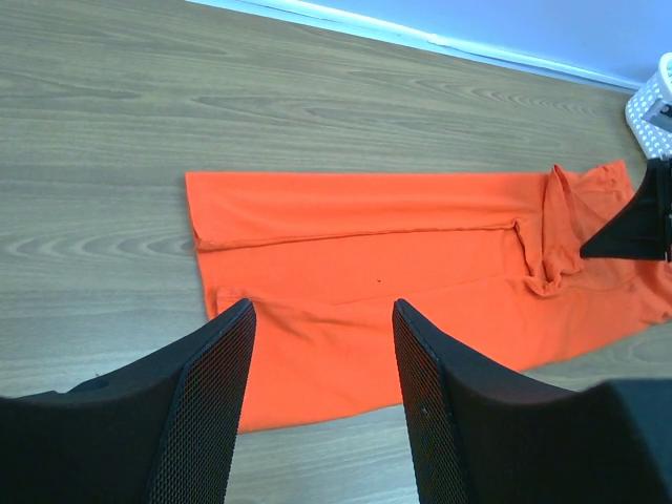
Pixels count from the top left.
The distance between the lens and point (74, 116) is 379 mm.
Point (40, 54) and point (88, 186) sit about 152 mm from each other.
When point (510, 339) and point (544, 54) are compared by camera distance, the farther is point (544, 54).
